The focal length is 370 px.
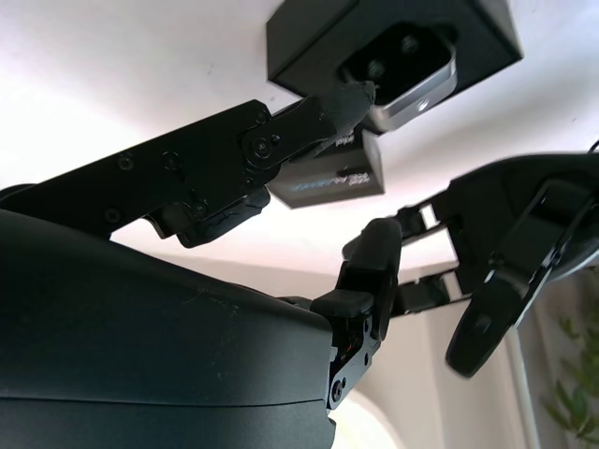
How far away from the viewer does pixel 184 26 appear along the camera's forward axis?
191mm

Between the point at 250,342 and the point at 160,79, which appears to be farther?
the point at 160,79

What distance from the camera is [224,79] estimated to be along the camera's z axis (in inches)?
9.09

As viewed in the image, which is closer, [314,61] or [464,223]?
[314,61]

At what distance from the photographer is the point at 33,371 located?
1.76 inches

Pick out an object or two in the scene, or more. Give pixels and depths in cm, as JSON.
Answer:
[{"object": "lid", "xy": [328, 176], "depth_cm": 28.4}]

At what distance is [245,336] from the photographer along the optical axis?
2.76 inches

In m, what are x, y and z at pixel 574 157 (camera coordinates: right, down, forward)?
(0.137, -0.035, 0.188)

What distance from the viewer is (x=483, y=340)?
0.183 meters

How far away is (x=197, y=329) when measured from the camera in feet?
0.204

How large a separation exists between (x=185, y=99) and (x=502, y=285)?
0.225 m

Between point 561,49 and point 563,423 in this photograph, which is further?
point 563,423

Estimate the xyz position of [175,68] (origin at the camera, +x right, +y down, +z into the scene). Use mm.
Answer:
(-80, -95, 221)

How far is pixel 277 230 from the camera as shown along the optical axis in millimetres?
562

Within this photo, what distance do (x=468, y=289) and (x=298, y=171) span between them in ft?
0.469

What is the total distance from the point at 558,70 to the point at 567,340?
226.1 cm

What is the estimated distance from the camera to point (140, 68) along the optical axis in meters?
0.221

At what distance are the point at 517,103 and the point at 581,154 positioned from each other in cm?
9.1
